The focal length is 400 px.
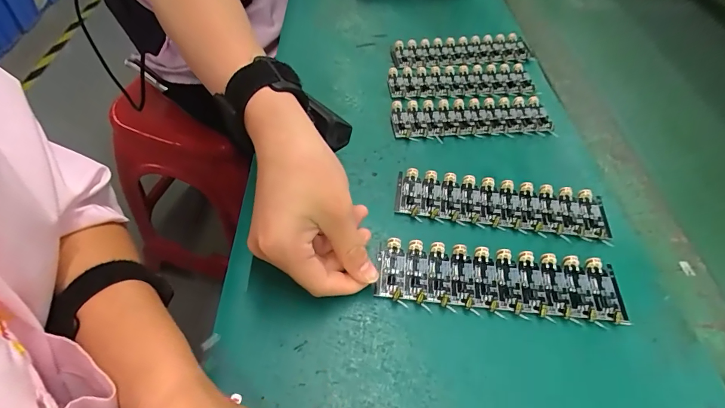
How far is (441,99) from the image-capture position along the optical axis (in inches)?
15.65

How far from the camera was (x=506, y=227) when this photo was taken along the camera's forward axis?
0.303 meters

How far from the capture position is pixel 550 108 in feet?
1.328

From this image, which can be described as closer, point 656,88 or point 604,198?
point 604,198

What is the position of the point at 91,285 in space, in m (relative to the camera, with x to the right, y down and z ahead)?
(-0.168, 0.050, 0.244)

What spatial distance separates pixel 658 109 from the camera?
95.1 cm

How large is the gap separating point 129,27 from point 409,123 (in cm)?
53.4

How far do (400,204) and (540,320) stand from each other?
4.97 inches

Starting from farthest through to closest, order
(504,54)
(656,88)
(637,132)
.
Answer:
(637,132)
(656,88)
(504,54)

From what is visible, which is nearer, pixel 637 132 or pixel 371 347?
pixel 371 347

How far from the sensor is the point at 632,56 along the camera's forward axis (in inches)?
31.86

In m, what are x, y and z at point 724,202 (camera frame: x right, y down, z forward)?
(1.056, -0.004, 1.154)

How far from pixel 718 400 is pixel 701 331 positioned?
4.6 centimetres

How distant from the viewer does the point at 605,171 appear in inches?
13.96

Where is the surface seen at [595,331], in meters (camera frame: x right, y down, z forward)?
(0.148, 0.081, 0.252)

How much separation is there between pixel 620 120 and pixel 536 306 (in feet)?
2.991

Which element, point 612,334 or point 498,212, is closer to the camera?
point 612,334

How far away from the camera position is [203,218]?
1.283 metres

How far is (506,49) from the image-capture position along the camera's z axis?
475 millimetres

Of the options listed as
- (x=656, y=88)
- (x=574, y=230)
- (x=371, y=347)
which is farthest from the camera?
(x=656, y=88)

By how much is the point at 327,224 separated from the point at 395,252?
0.220 ft

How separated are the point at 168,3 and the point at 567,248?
13.61 inches

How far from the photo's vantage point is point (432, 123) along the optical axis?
1.231ft
